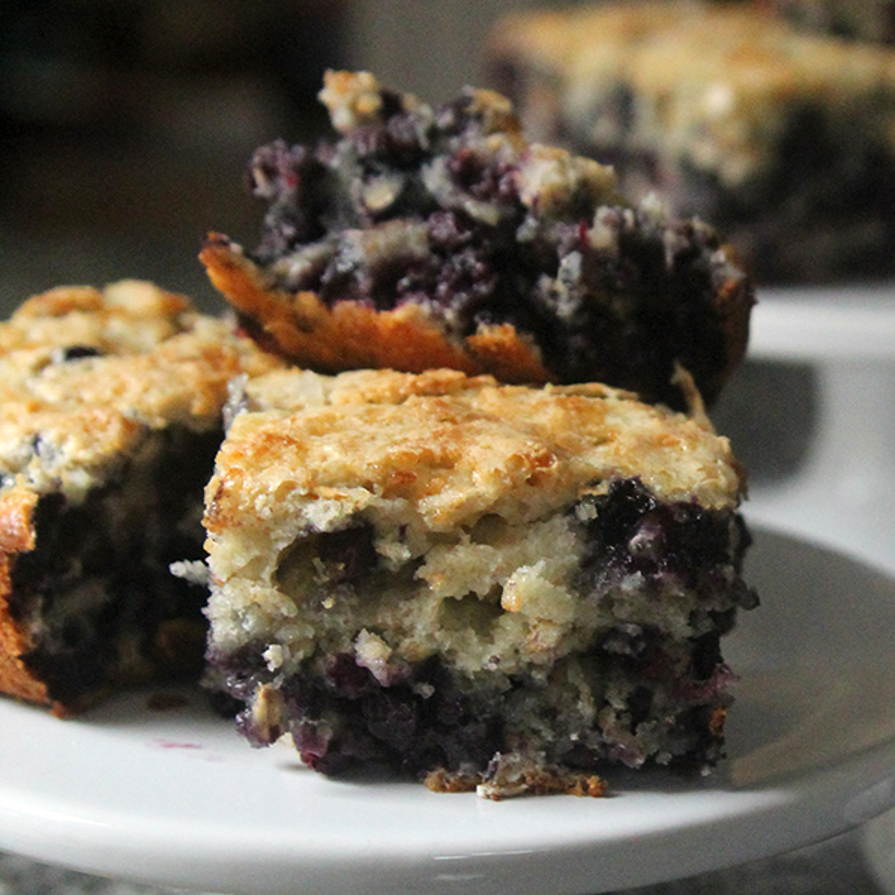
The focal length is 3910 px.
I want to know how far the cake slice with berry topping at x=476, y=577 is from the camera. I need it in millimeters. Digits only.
489
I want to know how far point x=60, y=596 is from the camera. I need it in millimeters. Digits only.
507
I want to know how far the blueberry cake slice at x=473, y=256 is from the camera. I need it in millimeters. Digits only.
529
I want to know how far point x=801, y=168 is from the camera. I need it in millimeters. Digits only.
708
